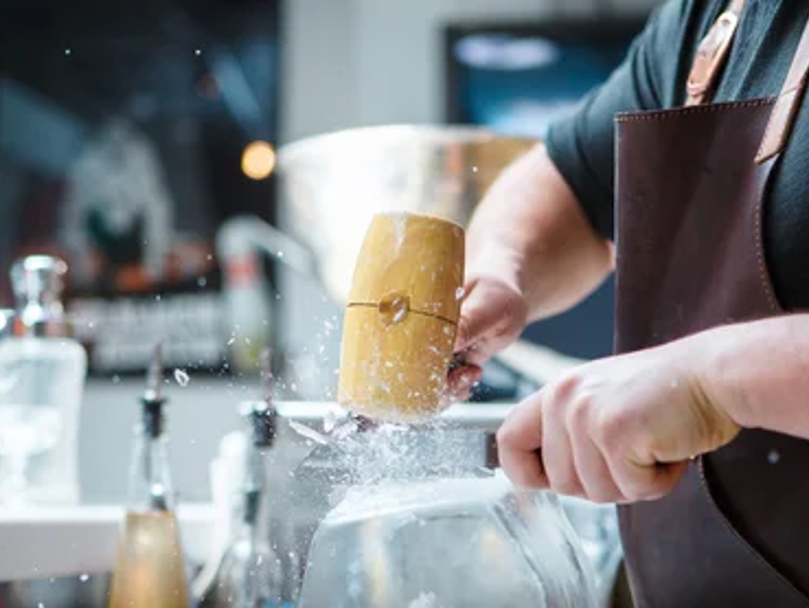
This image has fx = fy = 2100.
Operator: What distance separates the bottle at (38, 391) from the camera (meters)?
Robot: 2.39 metres
Operator: Depth of the point at (764, 407) from the viewer (meters)?
Robot: 1.49 metres
Operator: Depth to the point at (733, 246), please. Report lengths in meters.
Robot: 1.64 metres
Operator: Looking at this photo, is the point at (23, 444) farther from the camera than the point at (691, 512)?
Robot: yes
